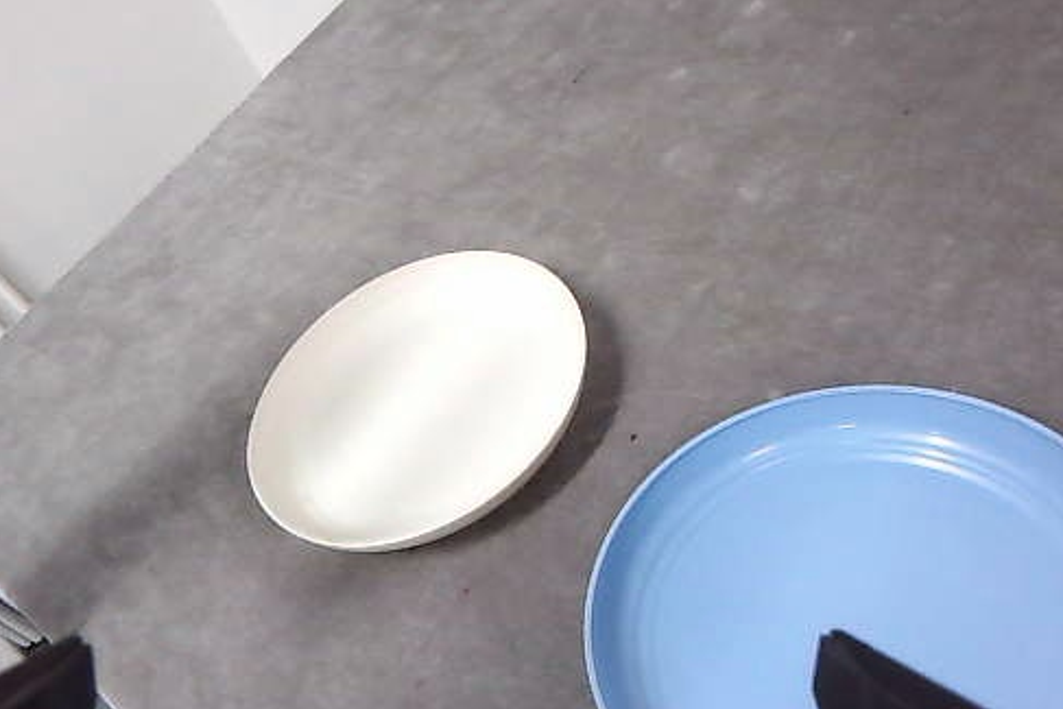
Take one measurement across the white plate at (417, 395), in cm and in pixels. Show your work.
Physical span: about 19.7 cm
Edge pixels: (288, 534), (550, 271)
Span in the image = sqrt((550 - 288)^2 + (534 - 271)^2) = 371 px
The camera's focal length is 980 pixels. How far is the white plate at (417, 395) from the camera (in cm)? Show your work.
Distance from the camera = focal length * physical span / span in the image = 980 * 19.7 / 371 = 52.0 cm
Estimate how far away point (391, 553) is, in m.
0.49
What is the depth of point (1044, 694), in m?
0.33
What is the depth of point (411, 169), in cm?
69.1
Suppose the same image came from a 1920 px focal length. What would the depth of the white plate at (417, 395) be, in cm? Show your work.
Distance from the camera = focal length * physical span / span in the image = 1920 * 19.7 / 371 = 102.0 cm
